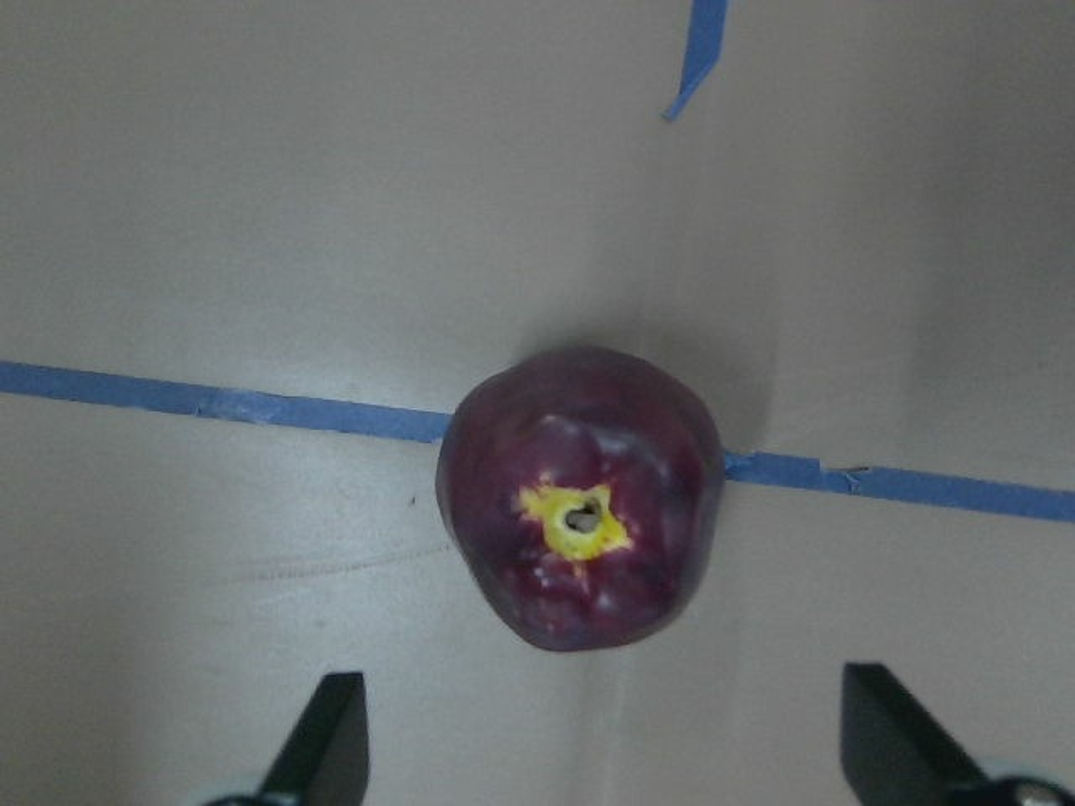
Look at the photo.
Is the apple at 582,496 more than 110 millimeters wide, edge to edge? (Y/N) -> N
